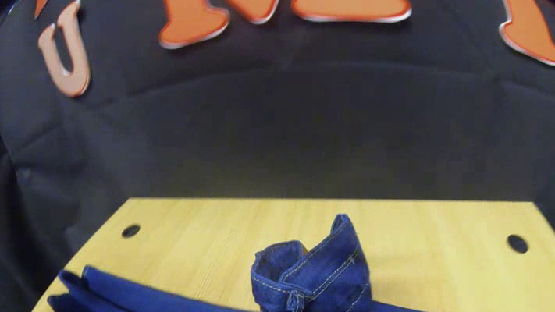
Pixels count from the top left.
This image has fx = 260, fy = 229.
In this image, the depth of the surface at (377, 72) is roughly 33.3cm.
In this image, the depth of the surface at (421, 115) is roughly 35.2cm.
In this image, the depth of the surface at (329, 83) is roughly 36.4cm.
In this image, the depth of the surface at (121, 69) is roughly 41.5cm.
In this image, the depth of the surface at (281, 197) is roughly 55.4cm.
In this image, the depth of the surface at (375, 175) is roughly 45.1cm.
